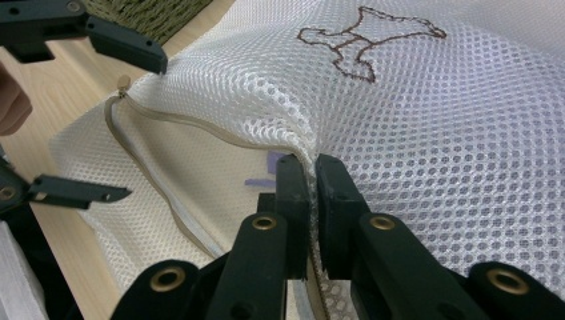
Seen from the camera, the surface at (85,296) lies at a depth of 21.3 centimeters.
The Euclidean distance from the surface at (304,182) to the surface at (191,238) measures 14.5 centimeters.
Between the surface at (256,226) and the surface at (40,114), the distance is 36.3 centimeters.
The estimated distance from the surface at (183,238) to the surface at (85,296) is 8.7 centimeters.
